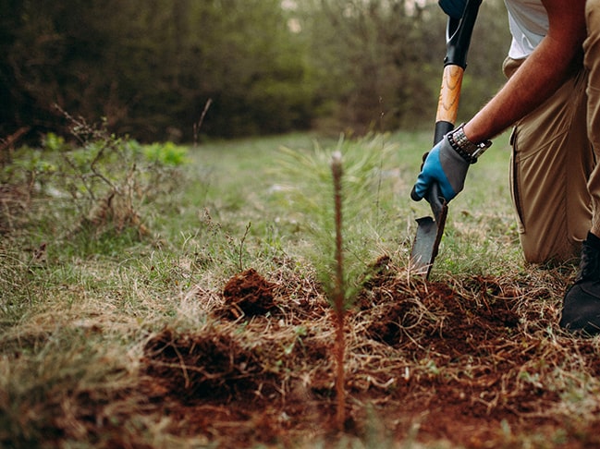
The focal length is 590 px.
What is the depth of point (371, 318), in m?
0.916
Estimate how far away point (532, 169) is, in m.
1.167
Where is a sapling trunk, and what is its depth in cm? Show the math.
Position in the image: (339, 290)
Edges: (336, 151), (339, 429)
Apparent span = √((339 − 336)² + (429 − 151)²) = 278 px
Real span ≈ 33.9 cm
Depth = focal length × real span ÷ apparent span = 590 × 33.9 ÷ 278 = 71.9 cm
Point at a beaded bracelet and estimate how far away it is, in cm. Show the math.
Position in the image: (467, 145)
Edges: (448, 133), (481, 154)
Apparent span = √((481 − 448)² + (154 − 133)²) = 39 px
Real span ≈ 6.5 cm
Depth = focal length × real span ÷ apparent span = 590 × 6.5 ÷ 39 = 98.3 cm
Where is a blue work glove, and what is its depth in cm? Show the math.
Position in the image: (441, 172)
Edges: (418, 200), (456, 151)
Apparent span = √((456 − 418)² + (200 − 151)²) = 62 px
Real span ≈ 10.4 cm
Depth = focal length × real span ÷ apparent span = 590 × 10.4 ÷ 62 = 99.0 cm
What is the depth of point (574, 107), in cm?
108.6
